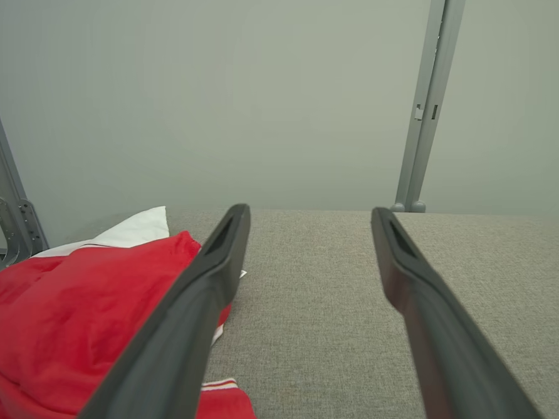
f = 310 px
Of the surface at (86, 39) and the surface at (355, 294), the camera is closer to the surface at (355, 294).
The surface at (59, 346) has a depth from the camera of 18.2cm.
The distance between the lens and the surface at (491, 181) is 65.5cm.
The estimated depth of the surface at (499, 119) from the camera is 58.5cm.
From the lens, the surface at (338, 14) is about 52.1cm away.
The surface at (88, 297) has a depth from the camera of 20.7cm.
